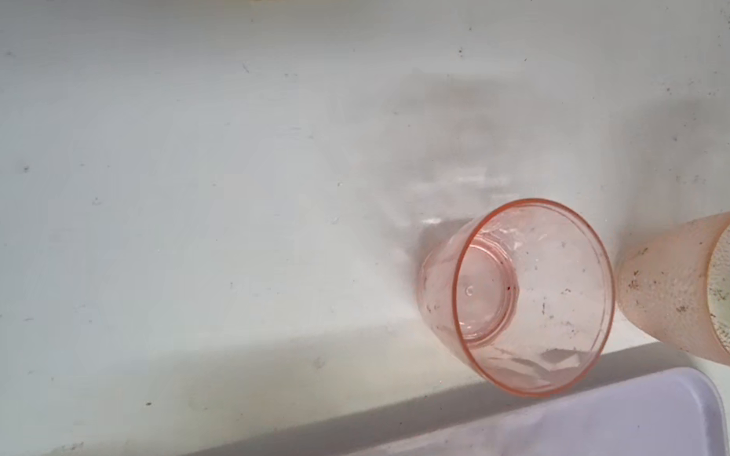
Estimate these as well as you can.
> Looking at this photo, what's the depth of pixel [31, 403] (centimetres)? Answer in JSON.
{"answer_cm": 23.7}
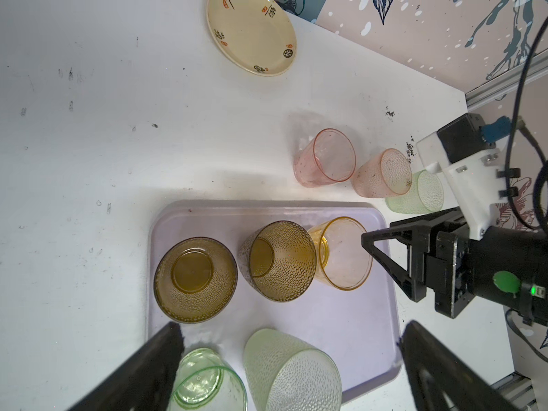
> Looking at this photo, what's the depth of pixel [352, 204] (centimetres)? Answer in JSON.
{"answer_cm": 41.4}
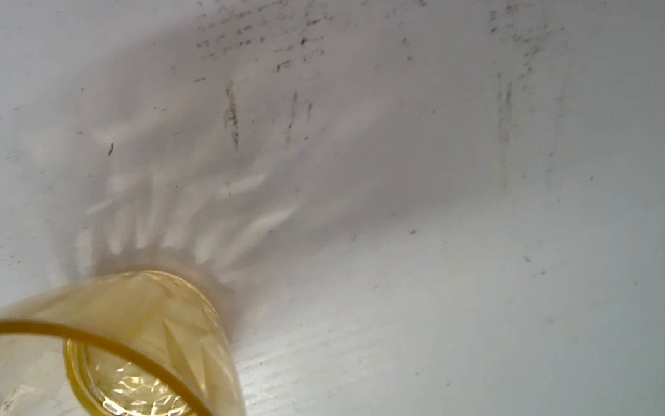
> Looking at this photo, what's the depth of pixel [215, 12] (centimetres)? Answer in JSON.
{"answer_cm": 14.9}
